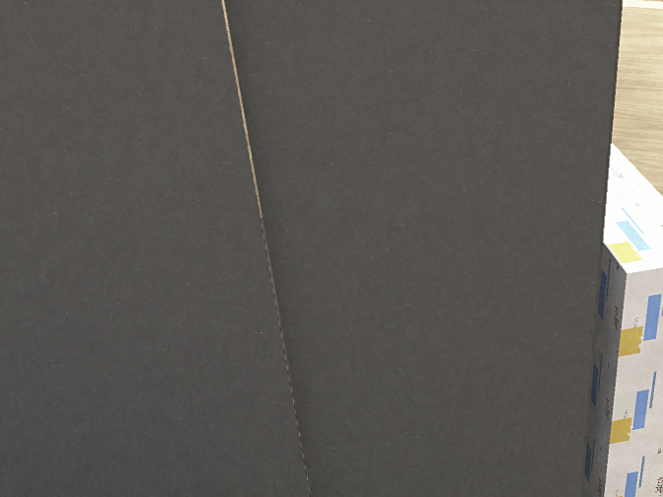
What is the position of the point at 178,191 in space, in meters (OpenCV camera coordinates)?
(-0.079, -0.029, 0.440)

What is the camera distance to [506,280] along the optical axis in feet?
1.63

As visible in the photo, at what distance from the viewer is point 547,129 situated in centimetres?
44.5

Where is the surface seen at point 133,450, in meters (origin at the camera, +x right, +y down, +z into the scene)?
(-0.122, 0.125, 0.531)

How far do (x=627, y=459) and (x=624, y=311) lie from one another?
0.14 m

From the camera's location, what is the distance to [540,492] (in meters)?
0.60

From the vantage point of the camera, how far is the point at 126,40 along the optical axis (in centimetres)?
39.6

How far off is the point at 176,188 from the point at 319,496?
0.26m

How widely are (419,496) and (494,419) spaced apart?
3.33 inches

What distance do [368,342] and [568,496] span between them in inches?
8.24

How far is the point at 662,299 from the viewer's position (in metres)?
0.53

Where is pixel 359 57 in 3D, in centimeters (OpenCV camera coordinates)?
(1.4, -9.4, 41.9)

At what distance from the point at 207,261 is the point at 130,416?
11.9cm

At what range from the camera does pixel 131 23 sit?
1.286ft

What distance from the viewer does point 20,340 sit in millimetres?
477

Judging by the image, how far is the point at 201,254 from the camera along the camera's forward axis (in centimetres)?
46.2

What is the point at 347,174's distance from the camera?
0.45 m

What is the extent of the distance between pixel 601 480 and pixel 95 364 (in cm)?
37.9
